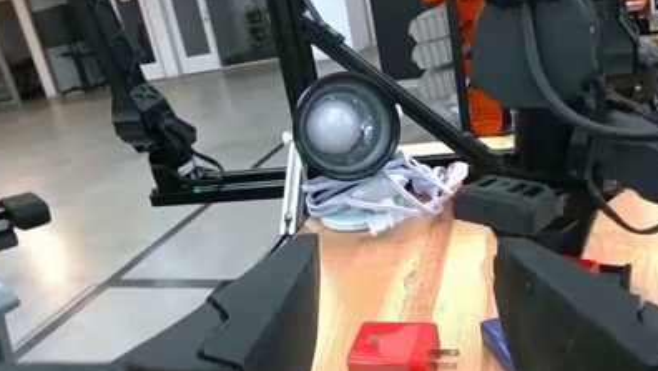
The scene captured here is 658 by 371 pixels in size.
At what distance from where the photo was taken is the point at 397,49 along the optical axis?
15.222 ft

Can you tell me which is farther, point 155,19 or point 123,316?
point 155,19

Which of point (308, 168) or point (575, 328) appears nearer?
point (575, 328)

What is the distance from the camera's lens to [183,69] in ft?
17.990

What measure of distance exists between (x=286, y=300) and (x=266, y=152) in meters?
3.365

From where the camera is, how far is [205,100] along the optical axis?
4.741 m

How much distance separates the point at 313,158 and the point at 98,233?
10.011 feet

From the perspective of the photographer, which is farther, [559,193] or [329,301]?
[329,301]

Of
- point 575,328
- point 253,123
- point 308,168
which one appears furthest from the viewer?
point 253,123

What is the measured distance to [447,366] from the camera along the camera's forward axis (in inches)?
14.97

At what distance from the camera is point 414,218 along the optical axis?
611 millimetres

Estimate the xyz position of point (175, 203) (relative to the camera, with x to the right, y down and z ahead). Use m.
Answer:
(-0.236, 0.027, 0.837)

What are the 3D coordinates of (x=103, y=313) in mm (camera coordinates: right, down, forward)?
(-971, 551, 2377)

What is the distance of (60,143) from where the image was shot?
522.7cm

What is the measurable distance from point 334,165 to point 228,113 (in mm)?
3791

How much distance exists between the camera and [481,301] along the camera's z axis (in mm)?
441

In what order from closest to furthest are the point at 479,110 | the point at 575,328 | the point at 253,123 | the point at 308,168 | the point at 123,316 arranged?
the point at 575,328 < the point at 308,168 < the point at 123,316 < the point at 479,110 < the point at 253,123

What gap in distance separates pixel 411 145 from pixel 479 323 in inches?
14.07

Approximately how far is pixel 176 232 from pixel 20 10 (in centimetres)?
345.0

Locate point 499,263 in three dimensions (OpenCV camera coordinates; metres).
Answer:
(0.033, 0.015, 0.102)

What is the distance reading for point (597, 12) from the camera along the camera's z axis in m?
0.292

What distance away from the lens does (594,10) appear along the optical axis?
283 millimetres

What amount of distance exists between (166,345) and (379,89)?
0.524 meters
